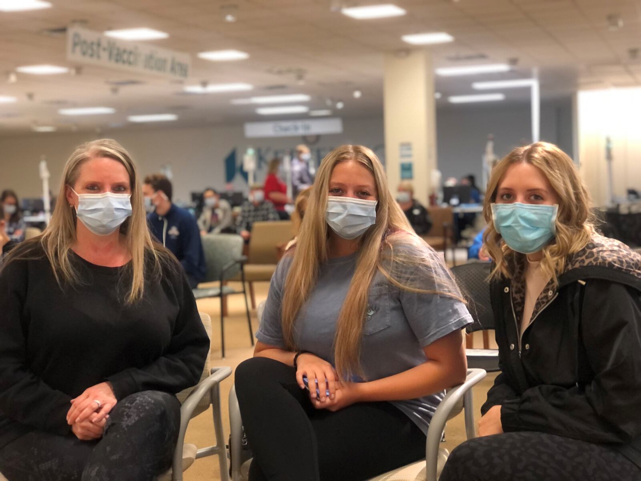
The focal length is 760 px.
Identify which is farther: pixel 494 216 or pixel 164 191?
pixel 164 191

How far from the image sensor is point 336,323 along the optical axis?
2023 mm

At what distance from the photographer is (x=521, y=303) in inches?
75.9

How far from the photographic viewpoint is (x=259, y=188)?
1052cm

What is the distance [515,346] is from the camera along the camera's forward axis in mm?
1887

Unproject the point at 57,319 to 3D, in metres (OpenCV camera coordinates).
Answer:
(-0.69, 0.21, 1.97)

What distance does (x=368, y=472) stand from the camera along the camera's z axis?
6.14 ft

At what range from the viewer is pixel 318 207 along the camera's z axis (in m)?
2.16

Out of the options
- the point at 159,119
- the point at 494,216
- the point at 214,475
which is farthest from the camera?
the point at 159,119

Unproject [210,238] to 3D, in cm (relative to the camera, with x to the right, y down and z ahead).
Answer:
(-83, -1, 569)

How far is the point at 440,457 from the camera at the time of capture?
1.96 m

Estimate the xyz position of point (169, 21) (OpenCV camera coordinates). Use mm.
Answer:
(-1717, -2490, 8594)

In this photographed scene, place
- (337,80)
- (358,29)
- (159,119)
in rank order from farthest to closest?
(159,119), (337,80), (358,29)

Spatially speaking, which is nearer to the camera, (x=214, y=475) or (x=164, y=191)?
(x=214, y=475)

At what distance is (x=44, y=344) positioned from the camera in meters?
1.97

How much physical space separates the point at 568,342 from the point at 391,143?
9.63 meters

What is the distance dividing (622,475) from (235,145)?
870 inches

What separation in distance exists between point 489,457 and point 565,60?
38.8 feet

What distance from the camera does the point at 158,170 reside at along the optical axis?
24250 mm

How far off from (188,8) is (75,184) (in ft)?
20.7

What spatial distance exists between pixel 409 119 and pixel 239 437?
30.9 ft

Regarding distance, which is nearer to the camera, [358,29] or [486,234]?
[486,234]

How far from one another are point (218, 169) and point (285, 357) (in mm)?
21894
